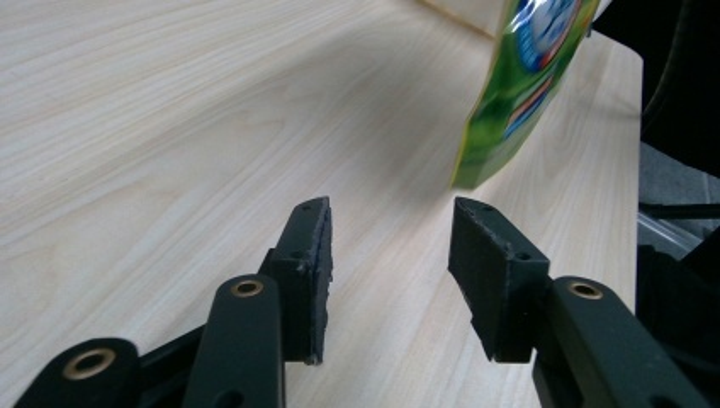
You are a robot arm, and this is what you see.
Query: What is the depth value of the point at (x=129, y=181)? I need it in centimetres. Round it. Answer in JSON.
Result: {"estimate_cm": 18}
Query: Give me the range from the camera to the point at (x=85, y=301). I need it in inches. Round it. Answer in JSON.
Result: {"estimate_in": 6}
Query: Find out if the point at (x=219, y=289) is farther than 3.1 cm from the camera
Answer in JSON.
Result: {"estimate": true}
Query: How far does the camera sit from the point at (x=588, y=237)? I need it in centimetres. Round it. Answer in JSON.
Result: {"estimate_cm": 24}
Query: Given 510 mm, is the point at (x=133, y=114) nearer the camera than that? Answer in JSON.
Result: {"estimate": true}
